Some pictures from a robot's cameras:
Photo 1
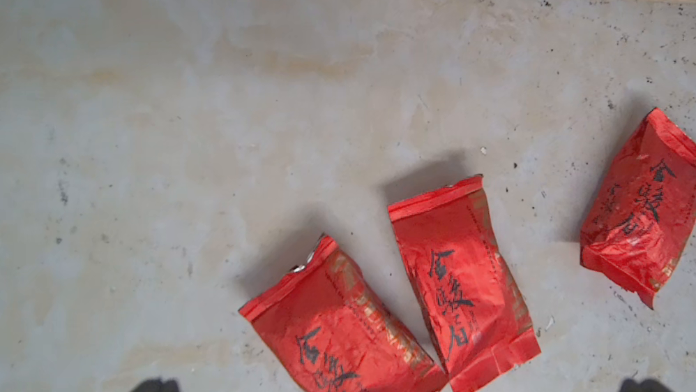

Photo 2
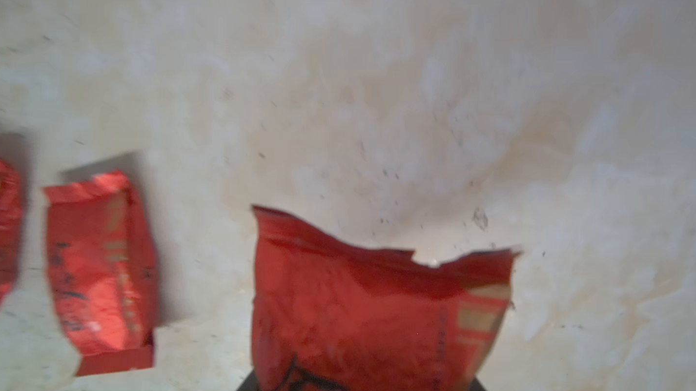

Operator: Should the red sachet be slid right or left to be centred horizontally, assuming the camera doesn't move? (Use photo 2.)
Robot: Right.
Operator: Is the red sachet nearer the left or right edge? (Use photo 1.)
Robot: Right.
